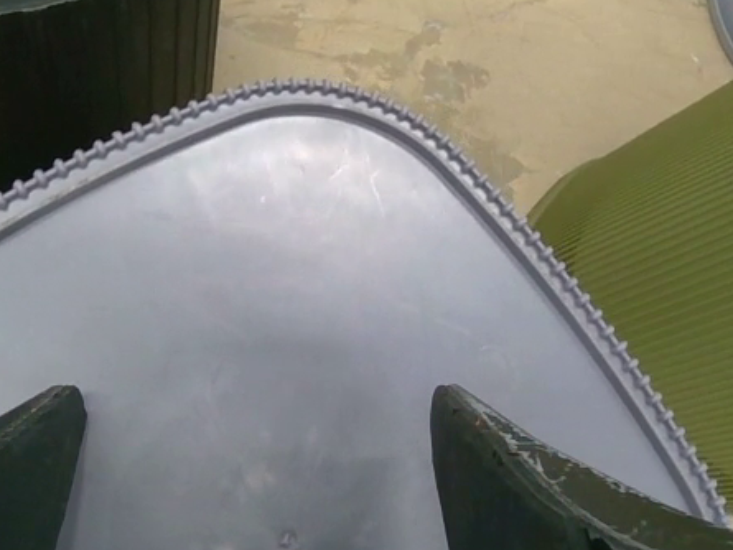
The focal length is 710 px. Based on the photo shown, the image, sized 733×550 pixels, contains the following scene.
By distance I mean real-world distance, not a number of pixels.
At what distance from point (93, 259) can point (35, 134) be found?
0.115 meters

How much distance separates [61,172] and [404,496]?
4.30 inches

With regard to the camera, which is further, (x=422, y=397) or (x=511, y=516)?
(x=422, y=397)

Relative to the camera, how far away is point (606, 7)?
667 millimetres

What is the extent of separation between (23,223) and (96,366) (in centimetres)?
3.7

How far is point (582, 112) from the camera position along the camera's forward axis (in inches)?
24.35

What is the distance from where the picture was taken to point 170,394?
15.4 centimetres

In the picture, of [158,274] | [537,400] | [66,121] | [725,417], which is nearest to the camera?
[158,274]

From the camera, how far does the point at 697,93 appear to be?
669 millimetres

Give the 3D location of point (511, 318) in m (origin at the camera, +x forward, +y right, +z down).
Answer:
(0.187, 0.037, 0.011)

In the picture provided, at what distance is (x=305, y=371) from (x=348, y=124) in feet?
0.221

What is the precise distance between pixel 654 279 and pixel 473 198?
232 mm

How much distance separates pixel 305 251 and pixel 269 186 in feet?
0.061

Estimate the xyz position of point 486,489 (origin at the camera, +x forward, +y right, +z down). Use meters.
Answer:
(0.110, 0.018, 0.033)

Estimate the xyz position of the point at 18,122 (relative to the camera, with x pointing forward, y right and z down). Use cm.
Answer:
(23.7, -12.2, -5.3)

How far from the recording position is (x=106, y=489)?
14.4 cm

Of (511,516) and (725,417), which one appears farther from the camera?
(725,417)

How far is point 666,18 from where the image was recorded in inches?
27.03

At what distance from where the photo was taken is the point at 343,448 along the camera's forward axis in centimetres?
16.4

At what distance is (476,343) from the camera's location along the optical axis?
182 mm

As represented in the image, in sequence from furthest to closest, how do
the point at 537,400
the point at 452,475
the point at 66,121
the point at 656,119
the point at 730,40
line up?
the point at 730,40, the point at 656,119, the point at 66,121, the point at 537,400, the point at 452,475

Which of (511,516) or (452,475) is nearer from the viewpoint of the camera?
(511,516)

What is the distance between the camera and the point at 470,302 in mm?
185
